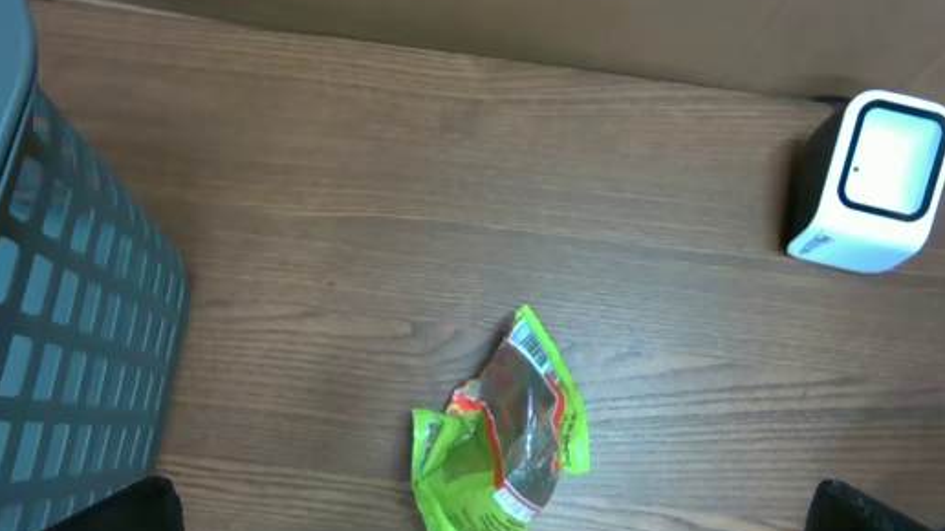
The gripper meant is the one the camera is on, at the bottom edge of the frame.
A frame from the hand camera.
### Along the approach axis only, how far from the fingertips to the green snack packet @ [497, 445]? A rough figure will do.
Looks like 10 in.

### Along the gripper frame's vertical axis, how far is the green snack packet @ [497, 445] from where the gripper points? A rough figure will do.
The gripper should go 8 in down.

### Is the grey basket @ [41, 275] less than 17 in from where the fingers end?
yes

